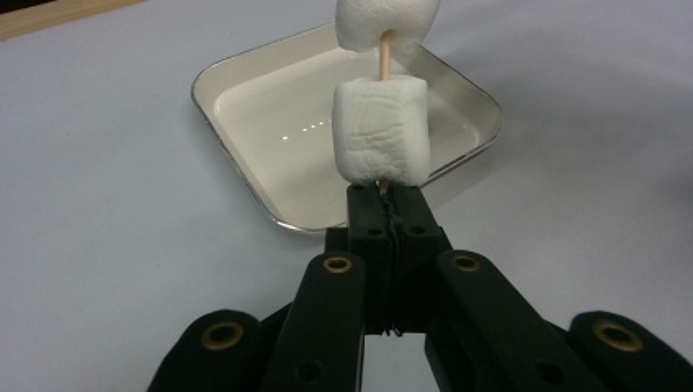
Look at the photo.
Operator: Find the distance between the white marshmallow at x=378, y=110 and the camera. Measure in inches. Answer in JSON.
Robot: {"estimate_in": 3.7}
Operator: To pick up the white marshmallow at x=378, y=110, how wide is it across? Measure in inches. Answer in JSON.
Robot: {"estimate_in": 1.0}
Operator: Using depth, how far is the white marshmallow at x=378, y=110 from the white tray at x=263, y=92? Measure in inches. Answer in JSON.
Robot: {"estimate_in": 6.6}
